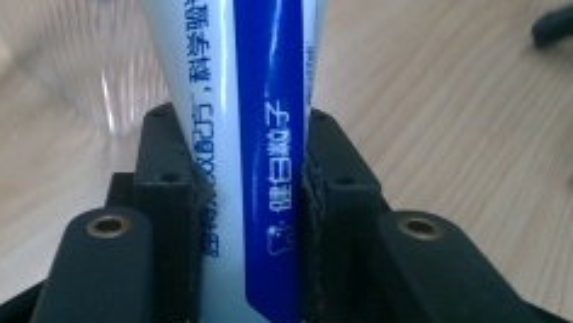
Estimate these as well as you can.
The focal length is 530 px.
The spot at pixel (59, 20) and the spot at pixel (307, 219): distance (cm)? That's roughly 14.6 cm.
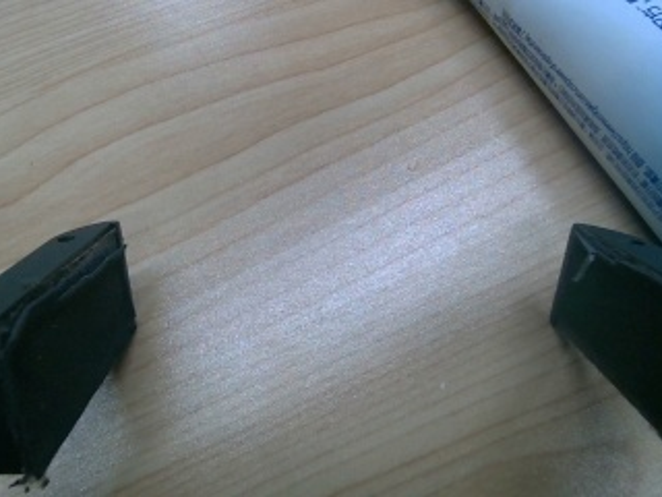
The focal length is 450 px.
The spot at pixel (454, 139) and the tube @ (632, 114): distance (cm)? That's roughly 3.9 cm.
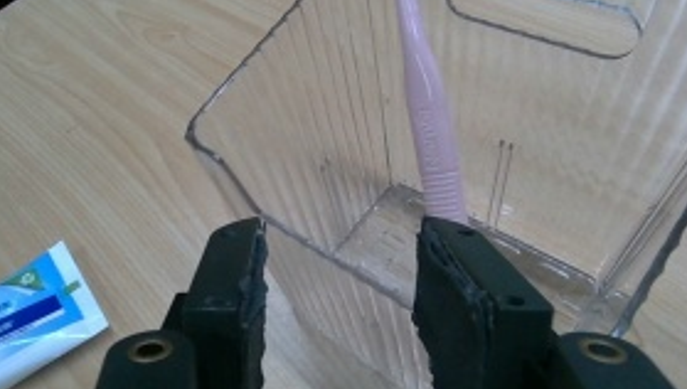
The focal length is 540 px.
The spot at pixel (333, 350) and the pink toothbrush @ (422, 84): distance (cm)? That's roughly 10.6 cm.
